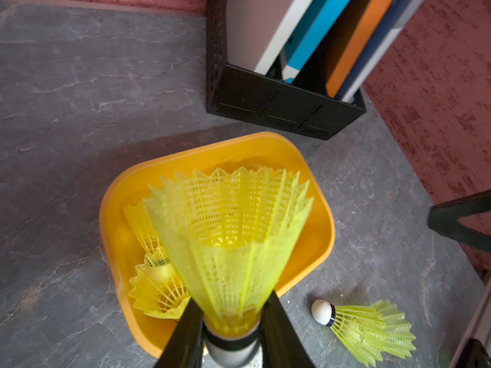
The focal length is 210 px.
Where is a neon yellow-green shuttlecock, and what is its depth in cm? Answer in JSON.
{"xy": [160, 293], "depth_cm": 19.7}
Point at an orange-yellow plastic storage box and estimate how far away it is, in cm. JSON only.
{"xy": [258, 150], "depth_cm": 29.2}
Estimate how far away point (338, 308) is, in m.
0.276
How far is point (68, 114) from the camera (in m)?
0.251
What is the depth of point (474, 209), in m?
0.137
